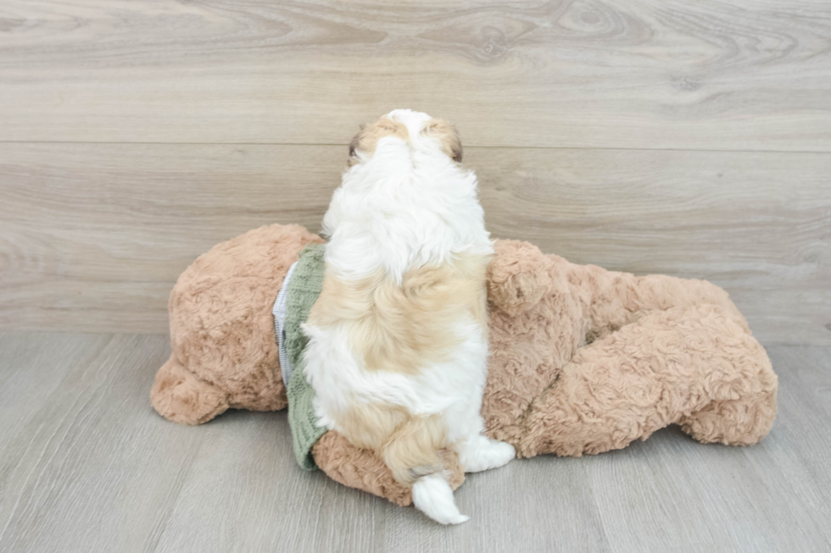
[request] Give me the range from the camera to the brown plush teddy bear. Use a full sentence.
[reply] The depth at the brown plush teddy bear is 0.541 m.
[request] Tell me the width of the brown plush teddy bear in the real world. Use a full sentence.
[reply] Measured across, the brown plush teddy bear comes to 0.184 m.
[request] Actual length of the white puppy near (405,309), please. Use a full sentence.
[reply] Judging from the image, the white puppy near (405,309) is about 0.259 m long.
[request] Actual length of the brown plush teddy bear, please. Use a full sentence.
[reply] Based on the photo, the length of the brown plush teddy bear is estimated at 0.455 m.
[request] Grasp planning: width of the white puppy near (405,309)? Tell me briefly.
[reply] The white puppy near (405,309) is approximately 0.113 m in width.
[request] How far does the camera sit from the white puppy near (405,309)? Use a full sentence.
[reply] The range from the camera to the white puppy near (405,309) is 0.467 m.
